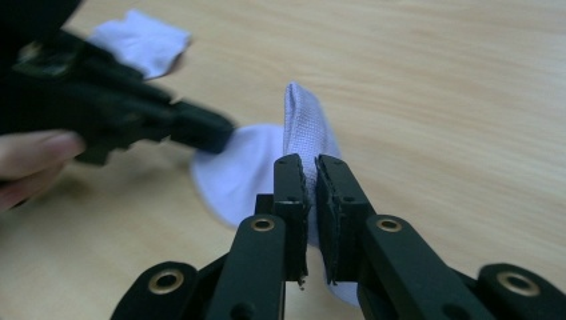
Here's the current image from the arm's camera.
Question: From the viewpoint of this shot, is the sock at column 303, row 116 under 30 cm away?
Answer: Yes

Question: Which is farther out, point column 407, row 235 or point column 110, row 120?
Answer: point column 110, row 120

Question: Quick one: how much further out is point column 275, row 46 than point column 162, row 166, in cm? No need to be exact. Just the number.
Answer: 8

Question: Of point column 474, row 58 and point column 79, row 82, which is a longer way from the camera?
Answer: point column 474, row 58

